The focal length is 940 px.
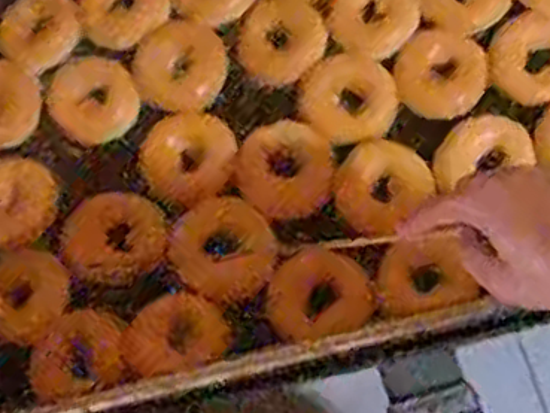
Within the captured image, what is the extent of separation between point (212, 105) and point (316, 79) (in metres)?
0.107

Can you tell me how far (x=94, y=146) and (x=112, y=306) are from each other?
16.3 centimetres

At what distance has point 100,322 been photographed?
34.04 inches

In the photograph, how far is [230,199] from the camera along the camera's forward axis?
0.911 metres

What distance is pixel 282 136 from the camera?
91.5 cm

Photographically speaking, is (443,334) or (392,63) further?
(392,63)

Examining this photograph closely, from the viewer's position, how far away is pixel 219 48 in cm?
95.3

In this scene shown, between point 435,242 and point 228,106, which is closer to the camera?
point 435,242

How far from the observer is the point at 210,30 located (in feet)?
3.148

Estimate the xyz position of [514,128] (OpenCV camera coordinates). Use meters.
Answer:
(0.223, -0.072, 0.872)

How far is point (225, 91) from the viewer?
94.0 centimetres

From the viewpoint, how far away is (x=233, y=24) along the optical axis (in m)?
0.961

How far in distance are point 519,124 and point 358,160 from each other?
153 mm

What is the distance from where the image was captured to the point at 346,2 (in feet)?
3.102

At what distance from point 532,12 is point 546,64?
54 mm

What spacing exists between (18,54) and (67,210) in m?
0.173

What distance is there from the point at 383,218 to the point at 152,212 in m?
0.221

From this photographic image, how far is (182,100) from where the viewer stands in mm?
943

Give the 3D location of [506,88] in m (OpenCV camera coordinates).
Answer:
(0.218, -0.111, 0.886)

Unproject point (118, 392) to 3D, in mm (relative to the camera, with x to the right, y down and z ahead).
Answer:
(-128, 153, 786)

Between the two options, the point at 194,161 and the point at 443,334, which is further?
the point at 194,161
